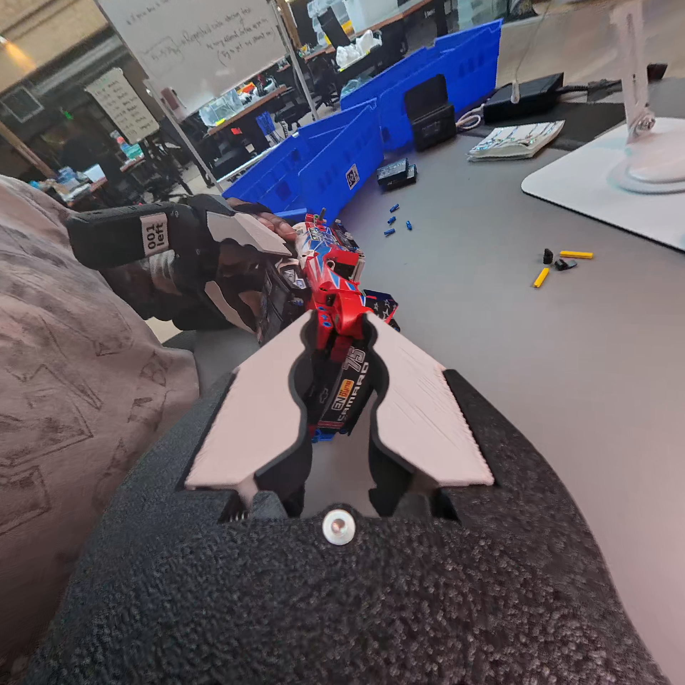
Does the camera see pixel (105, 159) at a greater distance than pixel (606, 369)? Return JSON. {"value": true}
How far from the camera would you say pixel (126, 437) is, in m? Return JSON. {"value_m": 0.255}
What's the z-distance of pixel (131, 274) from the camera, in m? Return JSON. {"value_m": 0.413}
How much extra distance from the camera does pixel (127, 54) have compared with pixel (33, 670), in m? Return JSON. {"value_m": 4.425}
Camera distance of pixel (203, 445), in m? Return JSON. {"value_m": 0.070}
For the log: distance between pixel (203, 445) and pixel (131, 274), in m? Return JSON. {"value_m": 0.452}
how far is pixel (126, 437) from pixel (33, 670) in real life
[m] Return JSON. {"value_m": 0.263}
